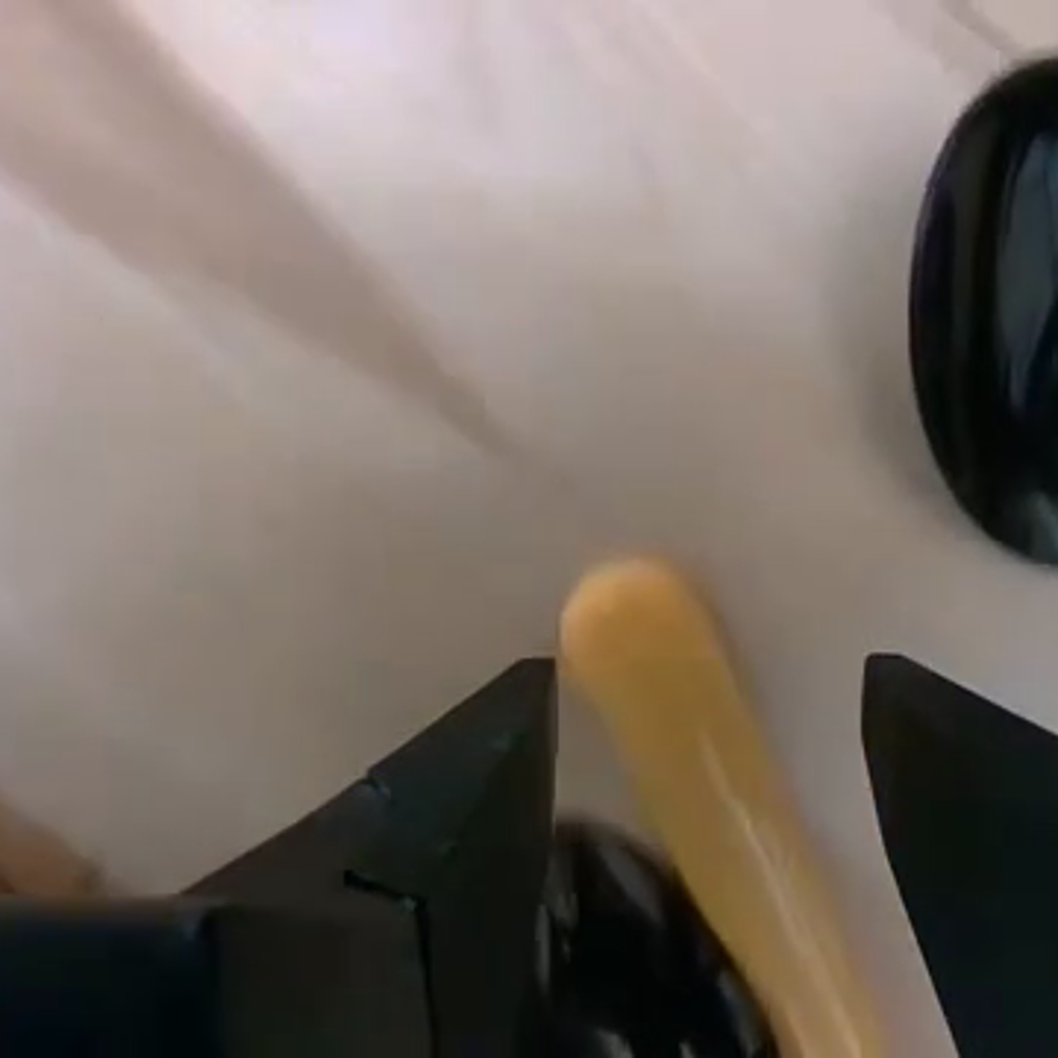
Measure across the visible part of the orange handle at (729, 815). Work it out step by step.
True size ≈ 1.9 cm
Endpoints: (667, 852), (786, 782)
Size in pixels = √((786 - 667)² + (852 - 782)²) = 138 px
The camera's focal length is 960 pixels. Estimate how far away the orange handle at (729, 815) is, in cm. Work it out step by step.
Distance from the camera = focal length × true size / size in pixels = 960 × 1.9 / 138 = 13.2 cm
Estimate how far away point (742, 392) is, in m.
0.124
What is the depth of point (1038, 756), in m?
0.078
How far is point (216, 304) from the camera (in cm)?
12.5
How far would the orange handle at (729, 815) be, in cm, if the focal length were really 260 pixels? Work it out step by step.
Distance from the camera = focal length × true size / size in pixels = 260 × 1.9 / 138 = 3.6 cm
